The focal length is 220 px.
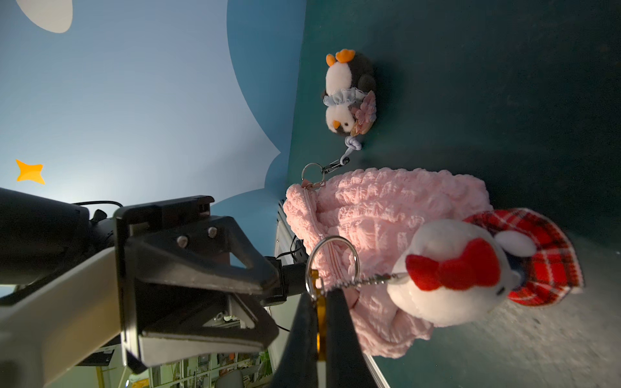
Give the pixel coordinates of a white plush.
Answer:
(450, 271)

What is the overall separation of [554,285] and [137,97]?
2.537ft

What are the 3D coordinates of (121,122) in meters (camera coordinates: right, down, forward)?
(-0.492, -0.153, 0.566)

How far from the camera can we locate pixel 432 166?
0.235m

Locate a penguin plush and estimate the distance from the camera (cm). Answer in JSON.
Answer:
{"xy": [348, 94], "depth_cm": 29.4}

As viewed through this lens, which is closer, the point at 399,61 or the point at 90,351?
the point at 90,351

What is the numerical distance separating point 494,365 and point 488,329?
2.6 centimetres

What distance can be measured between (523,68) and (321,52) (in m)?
0.392

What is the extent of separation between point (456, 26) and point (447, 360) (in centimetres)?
31.0

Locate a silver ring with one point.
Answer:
[331,265]

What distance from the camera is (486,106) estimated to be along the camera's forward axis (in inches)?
7.43

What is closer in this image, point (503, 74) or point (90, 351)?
point (90, 351)

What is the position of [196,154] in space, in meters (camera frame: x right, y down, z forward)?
(-0.341, -0.088, 0.655)

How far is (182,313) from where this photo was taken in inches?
5.62

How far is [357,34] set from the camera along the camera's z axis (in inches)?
14.17

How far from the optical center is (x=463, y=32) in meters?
0.206

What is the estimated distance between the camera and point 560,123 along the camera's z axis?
0.149 m

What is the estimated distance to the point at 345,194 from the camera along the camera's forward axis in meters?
0.264

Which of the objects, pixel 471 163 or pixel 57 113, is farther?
pixel 57 113

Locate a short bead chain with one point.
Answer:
(362, 281)

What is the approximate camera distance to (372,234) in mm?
216
